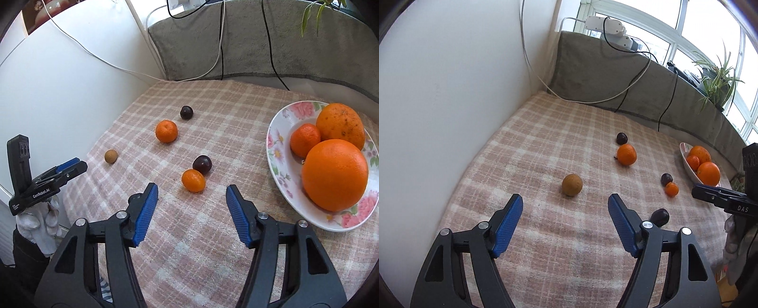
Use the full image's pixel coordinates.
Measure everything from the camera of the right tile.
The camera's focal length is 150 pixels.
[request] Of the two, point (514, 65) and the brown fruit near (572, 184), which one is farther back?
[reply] point (514, 65)
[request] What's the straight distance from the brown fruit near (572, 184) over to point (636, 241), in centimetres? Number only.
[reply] 11.1
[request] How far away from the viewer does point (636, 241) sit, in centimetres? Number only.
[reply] 6.3
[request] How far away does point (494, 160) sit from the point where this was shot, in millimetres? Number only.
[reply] 190
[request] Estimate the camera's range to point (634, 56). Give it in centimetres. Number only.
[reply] 28.8
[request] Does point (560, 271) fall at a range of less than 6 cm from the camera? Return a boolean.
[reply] false
